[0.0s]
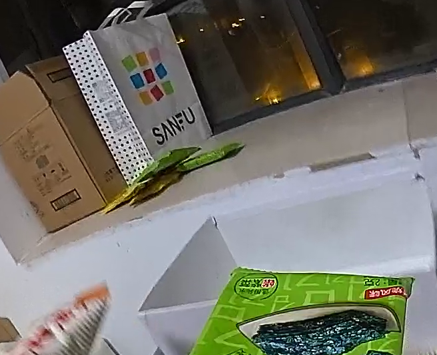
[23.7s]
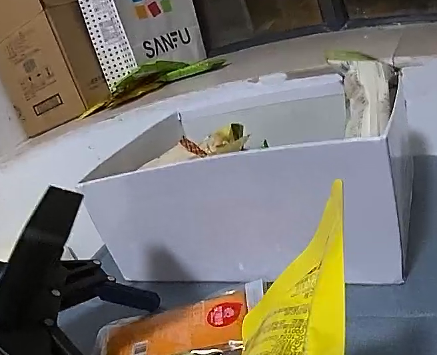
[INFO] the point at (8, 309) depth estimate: 0.22 meters.
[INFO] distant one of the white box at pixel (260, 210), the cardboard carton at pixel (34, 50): The cardboard carton.
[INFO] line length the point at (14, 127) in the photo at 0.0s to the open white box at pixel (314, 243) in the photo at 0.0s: 0.77 meters.
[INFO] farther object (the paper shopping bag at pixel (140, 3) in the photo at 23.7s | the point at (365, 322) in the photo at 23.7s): The paper shopping bag at pixel (140, 3) in the photo at 23.7s.
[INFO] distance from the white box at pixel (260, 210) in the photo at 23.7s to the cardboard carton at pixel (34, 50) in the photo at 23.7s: 0.81 meters.
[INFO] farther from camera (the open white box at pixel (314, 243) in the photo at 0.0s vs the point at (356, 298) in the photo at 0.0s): The open white box at pixel (314, 243) in the photo at 0.0s.
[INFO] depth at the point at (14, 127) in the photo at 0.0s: 0.92 meters.
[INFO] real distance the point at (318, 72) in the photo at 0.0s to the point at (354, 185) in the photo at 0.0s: 0.65 meters.
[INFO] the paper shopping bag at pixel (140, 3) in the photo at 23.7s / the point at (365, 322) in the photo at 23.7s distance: 0.93 meters.
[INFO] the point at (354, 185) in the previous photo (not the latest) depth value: 0.46 meters.
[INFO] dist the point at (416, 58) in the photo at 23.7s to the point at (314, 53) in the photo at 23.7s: 0.23 meters.
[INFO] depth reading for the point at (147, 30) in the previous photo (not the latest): 1.05 meters.
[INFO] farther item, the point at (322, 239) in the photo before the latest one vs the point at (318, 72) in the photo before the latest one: The point at (318, 72) in the photo before the latest one.
